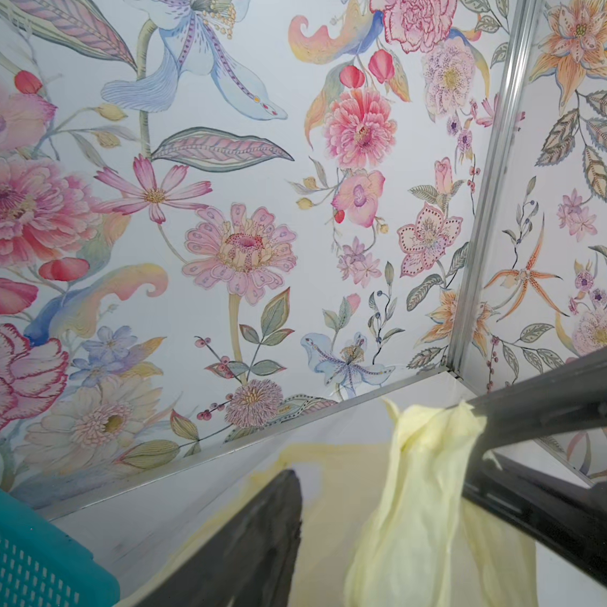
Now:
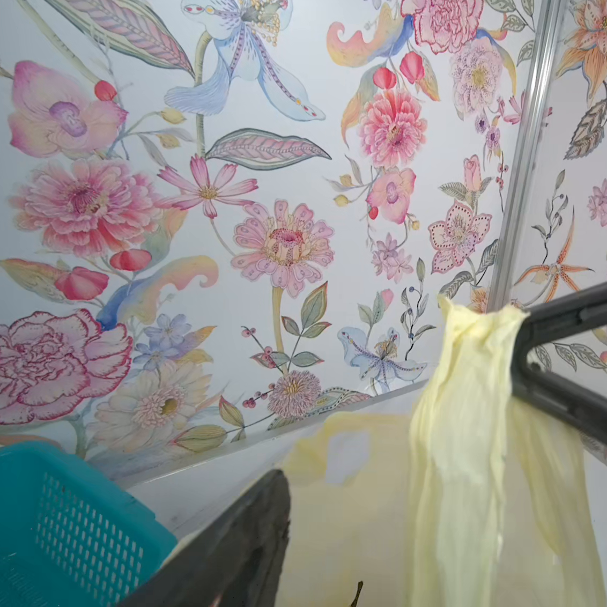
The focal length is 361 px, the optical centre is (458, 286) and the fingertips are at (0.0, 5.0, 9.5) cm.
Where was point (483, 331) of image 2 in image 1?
[435, 438]
